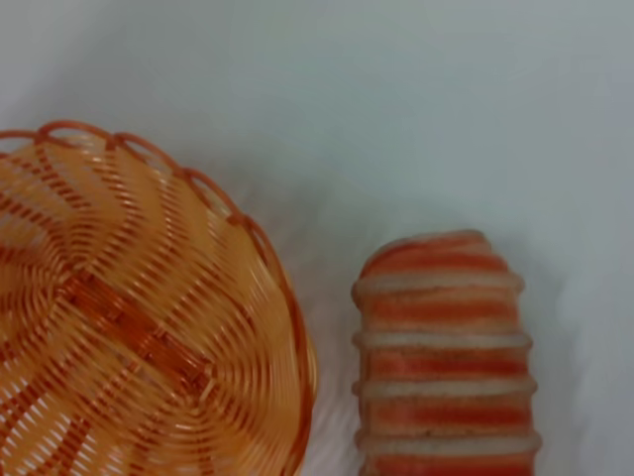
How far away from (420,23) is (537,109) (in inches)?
2.56

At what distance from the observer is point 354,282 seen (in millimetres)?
250

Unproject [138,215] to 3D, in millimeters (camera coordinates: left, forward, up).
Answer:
(80, 260, 10)

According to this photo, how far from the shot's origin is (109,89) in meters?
0.292

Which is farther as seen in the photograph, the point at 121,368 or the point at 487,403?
the point at 121,368

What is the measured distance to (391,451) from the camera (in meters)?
0.201

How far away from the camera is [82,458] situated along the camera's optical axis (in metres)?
0.242

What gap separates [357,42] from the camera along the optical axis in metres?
0.274

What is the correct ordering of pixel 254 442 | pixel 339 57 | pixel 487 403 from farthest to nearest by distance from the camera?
pixel 339 57
pixel 254 442
pixel 487 403

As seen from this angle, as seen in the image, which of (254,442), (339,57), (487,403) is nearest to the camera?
(487,403)

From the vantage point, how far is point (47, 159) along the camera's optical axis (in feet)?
0.836

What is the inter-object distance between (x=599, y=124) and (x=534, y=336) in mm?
91

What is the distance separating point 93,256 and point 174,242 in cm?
3.8

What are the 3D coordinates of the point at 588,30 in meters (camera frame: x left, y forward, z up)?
(-0.112, 0.255, 0.088)

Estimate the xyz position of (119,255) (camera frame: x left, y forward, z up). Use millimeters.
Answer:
(88, 261, -7)

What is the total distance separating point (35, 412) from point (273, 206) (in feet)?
0.424

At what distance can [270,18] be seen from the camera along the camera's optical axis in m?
0.285

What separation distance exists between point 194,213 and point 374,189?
0.250ft

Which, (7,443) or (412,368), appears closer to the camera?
(412,368)

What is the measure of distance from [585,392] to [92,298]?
0.202 metres

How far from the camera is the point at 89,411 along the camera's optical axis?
0.810 feet

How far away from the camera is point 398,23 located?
0.272 m
